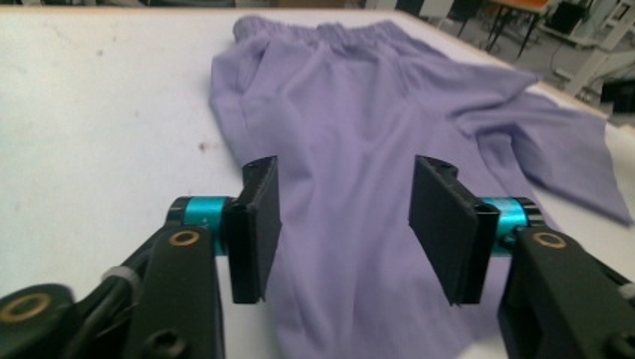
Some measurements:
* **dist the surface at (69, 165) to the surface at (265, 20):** 25.5 centimetres
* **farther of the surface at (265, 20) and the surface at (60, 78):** The surface at (265, 20)
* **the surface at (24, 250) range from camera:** 14.3 centimetres
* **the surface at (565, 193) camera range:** 27.1 centimetres
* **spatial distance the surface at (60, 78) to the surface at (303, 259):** 23.1 centimetres
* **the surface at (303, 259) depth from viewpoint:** 17.1 centimetres
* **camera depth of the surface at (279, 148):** 21.8 centimetres
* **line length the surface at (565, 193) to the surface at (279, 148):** 24.2 centimetres
